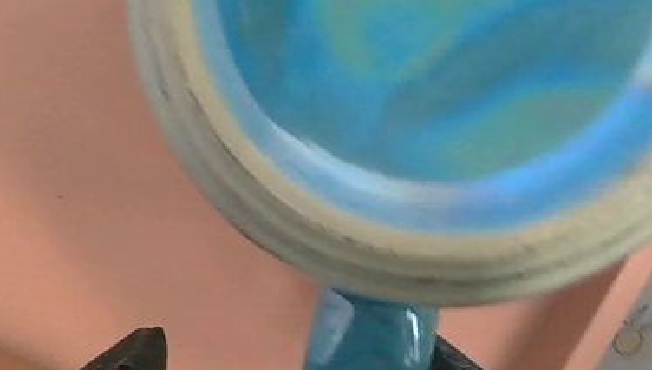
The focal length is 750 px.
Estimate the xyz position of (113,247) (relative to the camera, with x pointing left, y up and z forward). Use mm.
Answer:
(62, -18, 215)

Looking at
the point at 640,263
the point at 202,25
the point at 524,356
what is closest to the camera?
the point at 202,25

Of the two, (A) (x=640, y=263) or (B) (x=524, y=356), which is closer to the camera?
(A) (x=640, y=263)

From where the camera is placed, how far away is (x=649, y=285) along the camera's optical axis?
0.221 metres

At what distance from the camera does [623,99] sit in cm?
8.9

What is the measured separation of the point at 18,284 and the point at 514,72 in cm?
17.6

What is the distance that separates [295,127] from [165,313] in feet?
0.456

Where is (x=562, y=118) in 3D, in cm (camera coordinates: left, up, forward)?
(-2.8, 0.8, 9.0)

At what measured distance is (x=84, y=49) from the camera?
211 millimetres

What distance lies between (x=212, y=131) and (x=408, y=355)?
1.93 inches

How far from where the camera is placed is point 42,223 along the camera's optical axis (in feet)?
0.706

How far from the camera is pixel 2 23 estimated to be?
0.212 metres

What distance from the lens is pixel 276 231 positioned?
9.3 cm

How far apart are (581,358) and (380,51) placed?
0.416 ft

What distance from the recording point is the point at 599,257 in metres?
0.092

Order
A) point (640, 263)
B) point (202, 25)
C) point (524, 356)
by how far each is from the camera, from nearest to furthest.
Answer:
point (202, 25), point (640, 263), point (524, 356)

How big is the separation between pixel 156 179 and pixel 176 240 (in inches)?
0.72

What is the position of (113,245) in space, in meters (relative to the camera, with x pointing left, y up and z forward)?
(0.062, -0.018, 0.215)

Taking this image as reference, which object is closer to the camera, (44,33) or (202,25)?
(202,25)

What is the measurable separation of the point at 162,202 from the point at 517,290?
0.140m

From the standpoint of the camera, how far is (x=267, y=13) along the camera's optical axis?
9.0 cm

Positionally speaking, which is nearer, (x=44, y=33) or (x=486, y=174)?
(x=486, y=174)

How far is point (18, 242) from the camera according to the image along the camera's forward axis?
0.216 m
